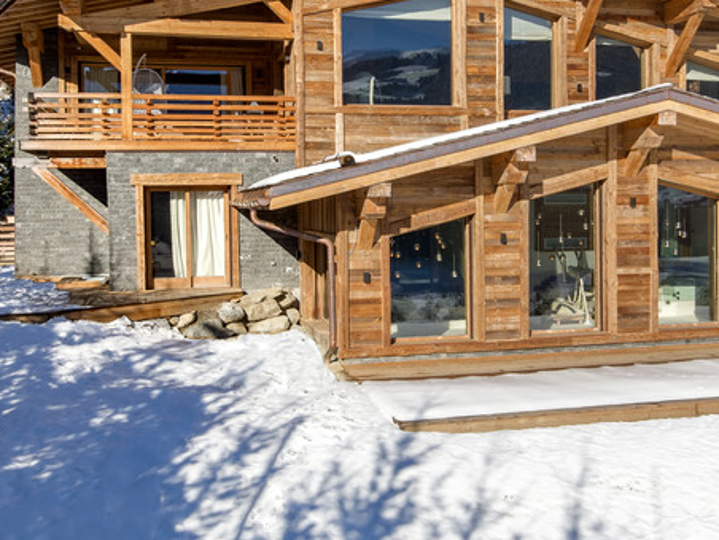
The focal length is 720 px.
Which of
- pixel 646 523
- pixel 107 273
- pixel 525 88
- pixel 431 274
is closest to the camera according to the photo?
pixel 646 523

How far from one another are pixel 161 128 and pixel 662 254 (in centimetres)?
951

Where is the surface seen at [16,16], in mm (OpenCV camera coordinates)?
(-6585, -4920, 14409)

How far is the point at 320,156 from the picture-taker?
11.9 meters

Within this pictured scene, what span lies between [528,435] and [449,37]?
7356 millimetres

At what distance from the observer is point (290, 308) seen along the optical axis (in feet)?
43.9

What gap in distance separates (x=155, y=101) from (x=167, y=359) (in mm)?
5578

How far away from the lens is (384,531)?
5.72 m

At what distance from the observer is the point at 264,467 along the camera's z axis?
22.5 feet

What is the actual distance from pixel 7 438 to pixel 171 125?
7878 millimetres

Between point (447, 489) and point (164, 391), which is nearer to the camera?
point (447, 489)

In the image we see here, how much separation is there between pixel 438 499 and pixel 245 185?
9.17 meters

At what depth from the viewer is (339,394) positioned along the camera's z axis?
8.83 meters

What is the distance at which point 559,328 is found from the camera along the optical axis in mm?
10777

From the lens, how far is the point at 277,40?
49.0 feet

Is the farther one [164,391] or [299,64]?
[299,64]

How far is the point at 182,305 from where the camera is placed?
1306 cm

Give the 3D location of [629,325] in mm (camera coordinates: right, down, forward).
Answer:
(4128, 845, 10784)

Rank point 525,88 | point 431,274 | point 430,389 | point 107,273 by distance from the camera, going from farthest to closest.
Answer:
1. point 107,273
2. point 525,88
3. point 431,274
4. point 430,389

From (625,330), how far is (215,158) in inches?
320

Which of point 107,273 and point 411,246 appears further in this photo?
point 107,273

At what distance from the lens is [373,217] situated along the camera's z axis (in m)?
9.73

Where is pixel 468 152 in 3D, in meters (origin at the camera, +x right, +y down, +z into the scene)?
(1.44, -1.55, 9.32)
